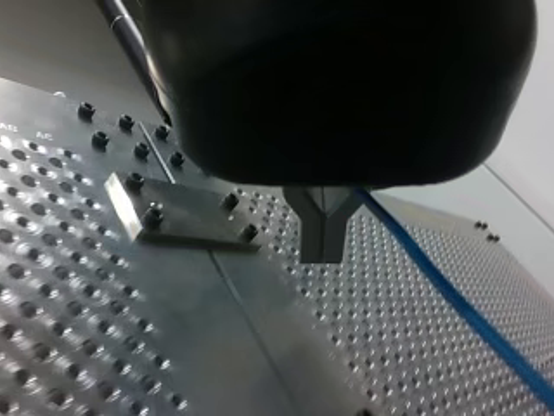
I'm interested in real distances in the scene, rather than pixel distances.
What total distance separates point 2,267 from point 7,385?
0.179ft

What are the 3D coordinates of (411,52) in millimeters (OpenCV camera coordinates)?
(19, -22, 74)

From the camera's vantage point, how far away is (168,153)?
38.3 cm

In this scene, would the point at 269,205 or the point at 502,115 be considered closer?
the point at 502,115

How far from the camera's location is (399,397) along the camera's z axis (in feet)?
1.100

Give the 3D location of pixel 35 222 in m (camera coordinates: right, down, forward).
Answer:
(-0.113, 0.007, 0.249)

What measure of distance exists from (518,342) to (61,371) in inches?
20.14

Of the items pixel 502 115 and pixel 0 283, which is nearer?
pixel 502 115

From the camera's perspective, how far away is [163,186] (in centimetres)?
33.4

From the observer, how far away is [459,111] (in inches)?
3.17

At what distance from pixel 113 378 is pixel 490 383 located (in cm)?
34.6

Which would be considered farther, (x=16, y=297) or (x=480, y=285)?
(x=480, y=285)

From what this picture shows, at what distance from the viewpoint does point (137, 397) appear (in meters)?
0.212

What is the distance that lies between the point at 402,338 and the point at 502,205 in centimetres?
107.2

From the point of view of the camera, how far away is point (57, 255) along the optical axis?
0.242 metres

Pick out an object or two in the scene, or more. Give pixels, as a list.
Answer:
- blue cable [466,311]

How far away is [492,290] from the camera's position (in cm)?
65.4

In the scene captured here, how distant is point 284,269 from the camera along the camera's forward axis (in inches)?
14.40
